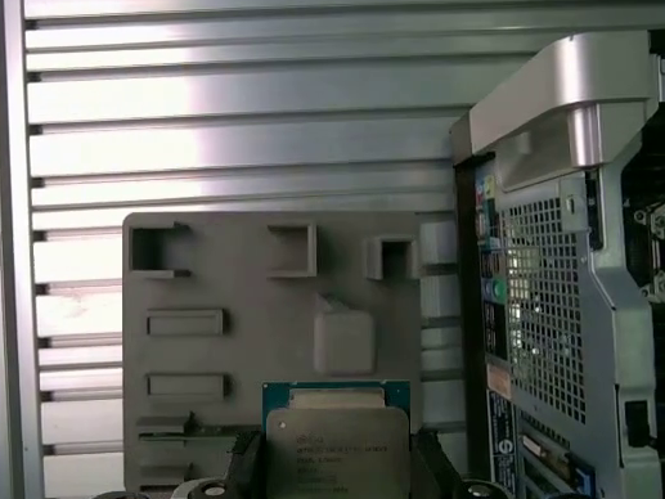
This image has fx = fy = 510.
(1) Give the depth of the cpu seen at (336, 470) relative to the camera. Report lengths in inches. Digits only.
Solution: 5.9
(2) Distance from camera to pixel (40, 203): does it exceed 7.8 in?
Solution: Yes.
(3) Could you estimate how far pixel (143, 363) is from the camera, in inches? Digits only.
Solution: 14.3
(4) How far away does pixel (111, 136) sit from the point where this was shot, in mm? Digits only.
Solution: 372
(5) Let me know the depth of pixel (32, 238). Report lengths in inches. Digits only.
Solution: 14.5
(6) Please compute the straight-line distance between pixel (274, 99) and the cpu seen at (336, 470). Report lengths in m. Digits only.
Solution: 0.295
